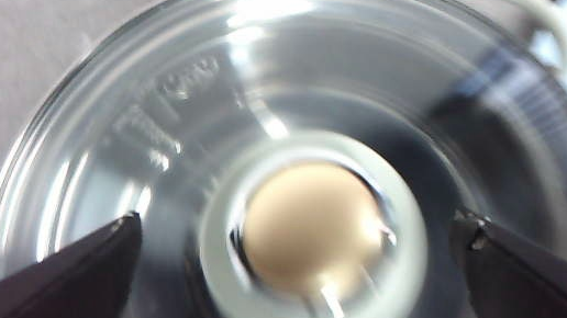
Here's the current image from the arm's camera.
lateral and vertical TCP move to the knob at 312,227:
Right 0.2 in, down 0.3 in
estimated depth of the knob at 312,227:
5.7 in
